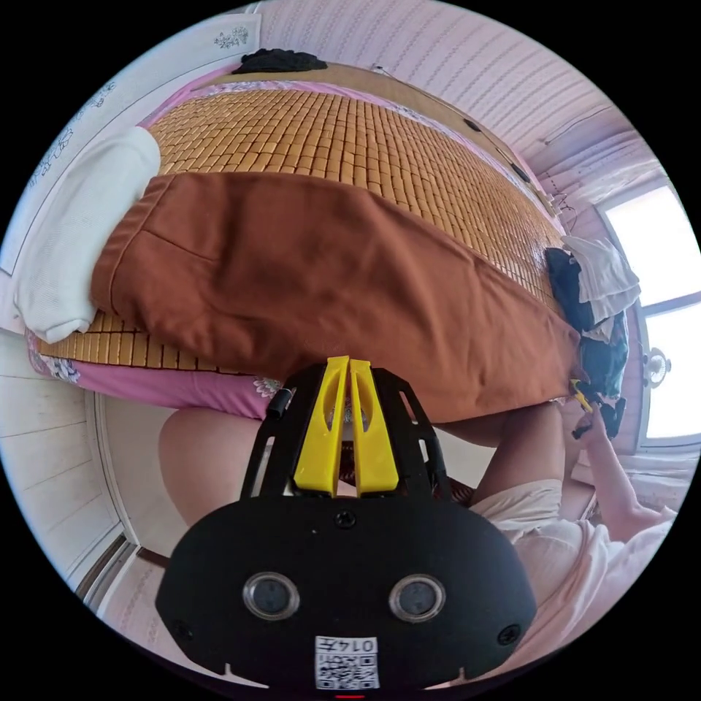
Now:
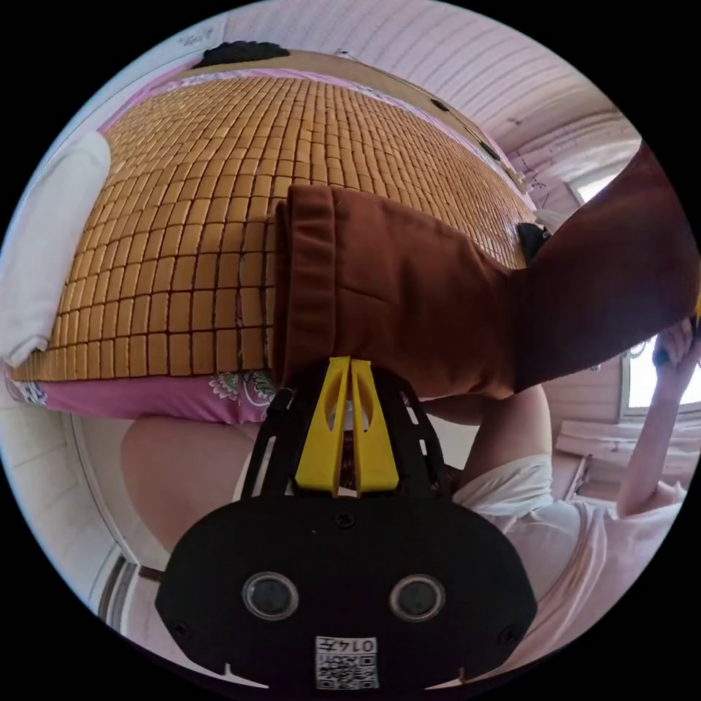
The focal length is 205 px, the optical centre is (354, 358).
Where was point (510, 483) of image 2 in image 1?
[520, 503]
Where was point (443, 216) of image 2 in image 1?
[473, 242]
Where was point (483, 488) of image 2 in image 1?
[495, 507]
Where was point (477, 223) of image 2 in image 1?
[505, 249]
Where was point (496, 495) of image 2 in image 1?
[506, 514]
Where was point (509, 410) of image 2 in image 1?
[525, 434]
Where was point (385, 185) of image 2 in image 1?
[421, 212]
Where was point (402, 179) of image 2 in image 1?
[437, 206]
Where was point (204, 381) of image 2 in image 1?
[250, 380]
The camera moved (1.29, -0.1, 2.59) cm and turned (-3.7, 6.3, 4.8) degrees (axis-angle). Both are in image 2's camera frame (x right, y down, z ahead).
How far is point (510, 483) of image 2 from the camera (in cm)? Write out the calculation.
In image 1: (520, 503)
Lens distortion: too large to triangulate
Estimated depth ≈ 25.9 cm
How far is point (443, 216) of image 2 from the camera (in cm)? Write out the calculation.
In image 1: (473, 242)
Lens distortion: too large to triangulate
Estimated depth ≈ 31.9 cm
